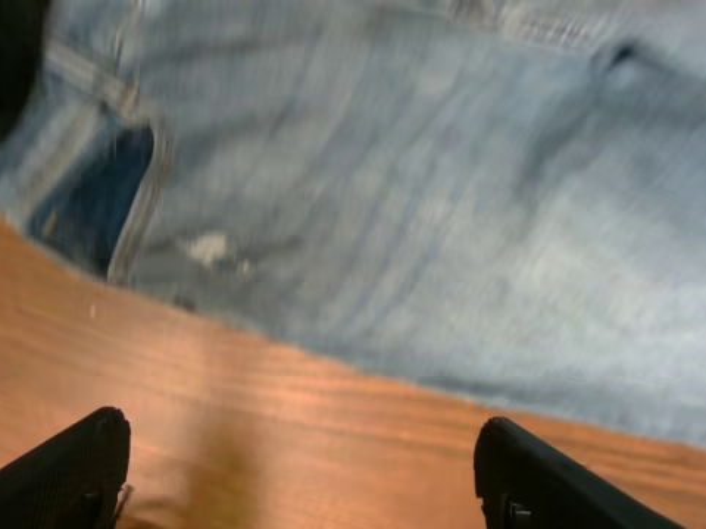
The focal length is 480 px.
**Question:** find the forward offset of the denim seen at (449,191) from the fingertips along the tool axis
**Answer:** 18.4 cm

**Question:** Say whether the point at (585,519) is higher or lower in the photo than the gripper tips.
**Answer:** lower

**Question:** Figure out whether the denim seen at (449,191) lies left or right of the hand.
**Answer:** right

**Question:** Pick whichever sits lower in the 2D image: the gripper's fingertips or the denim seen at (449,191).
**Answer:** the gripper's fingertips

